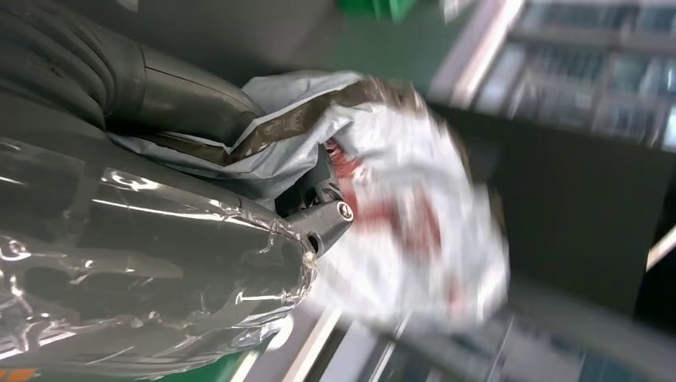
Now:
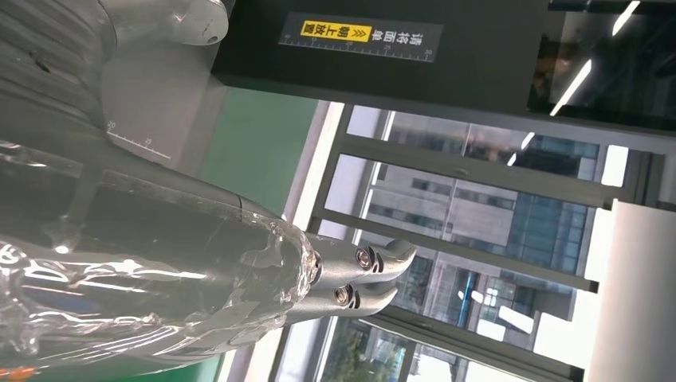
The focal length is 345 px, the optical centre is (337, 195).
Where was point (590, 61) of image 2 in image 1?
out of view
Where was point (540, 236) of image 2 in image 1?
out of view
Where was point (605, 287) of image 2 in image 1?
out of view
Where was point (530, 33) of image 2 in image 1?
[660, 177]
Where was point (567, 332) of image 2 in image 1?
out of view
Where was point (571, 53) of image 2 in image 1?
out of view
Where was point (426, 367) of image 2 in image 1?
out of view
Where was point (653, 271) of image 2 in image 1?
out of view
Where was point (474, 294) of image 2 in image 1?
out of view
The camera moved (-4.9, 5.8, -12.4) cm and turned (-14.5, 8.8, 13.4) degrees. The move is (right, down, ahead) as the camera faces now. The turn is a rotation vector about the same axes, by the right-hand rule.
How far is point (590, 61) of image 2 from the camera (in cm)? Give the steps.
In image 1: out of view, so can't triangulate
Estimated depth ≈ 29.9 cm
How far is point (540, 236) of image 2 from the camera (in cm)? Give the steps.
In image 1: out of view, so can't triangulate
Estimated depth ≈ 208.7 cm
